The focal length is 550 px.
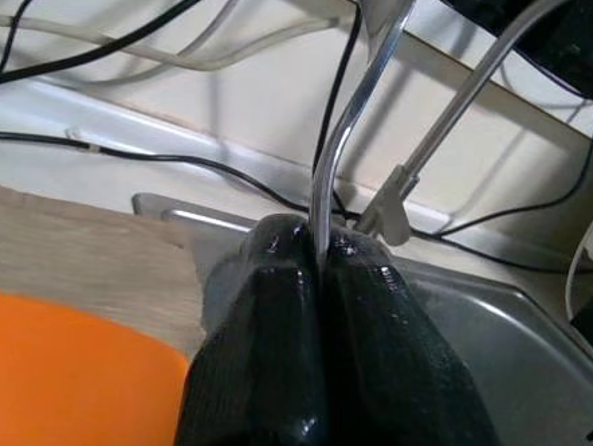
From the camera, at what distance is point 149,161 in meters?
0.478

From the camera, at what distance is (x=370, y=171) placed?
0.612 m

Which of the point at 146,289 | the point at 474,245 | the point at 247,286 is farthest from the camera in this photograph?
the point at 474,245

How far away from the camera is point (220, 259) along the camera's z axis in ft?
1.386

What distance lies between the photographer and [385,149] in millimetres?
602

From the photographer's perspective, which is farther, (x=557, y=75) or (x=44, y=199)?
(x=557, y=75)

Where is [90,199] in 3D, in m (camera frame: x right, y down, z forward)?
(-0.152, -0.017, 0.391)

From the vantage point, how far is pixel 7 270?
287 millimetres

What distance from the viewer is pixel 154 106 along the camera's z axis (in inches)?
18.60

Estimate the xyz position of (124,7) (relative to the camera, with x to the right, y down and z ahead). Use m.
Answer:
(-0.132, -0.165, 0.401)

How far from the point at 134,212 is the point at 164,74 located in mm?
129

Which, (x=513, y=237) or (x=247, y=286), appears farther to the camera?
(x=513, y=237)

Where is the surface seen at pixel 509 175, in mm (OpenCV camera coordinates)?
(270, -61, 706)

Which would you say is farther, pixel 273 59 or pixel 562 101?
pixel 562 101

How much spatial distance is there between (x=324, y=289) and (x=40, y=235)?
0.953 ft

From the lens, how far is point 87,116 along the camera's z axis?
1.449 feet

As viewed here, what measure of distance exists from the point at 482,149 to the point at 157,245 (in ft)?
1.438

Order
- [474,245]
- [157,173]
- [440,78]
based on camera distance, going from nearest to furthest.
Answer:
[157,173] → [440,78] → [474,245]

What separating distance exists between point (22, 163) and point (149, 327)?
0.172m

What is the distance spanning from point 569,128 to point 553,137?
0.020 metres

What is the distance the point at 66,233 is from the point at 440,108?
412 mm

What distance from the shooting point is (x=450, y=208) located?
27.80 inches

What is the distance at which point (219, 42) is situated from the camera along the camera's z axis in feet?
1.489
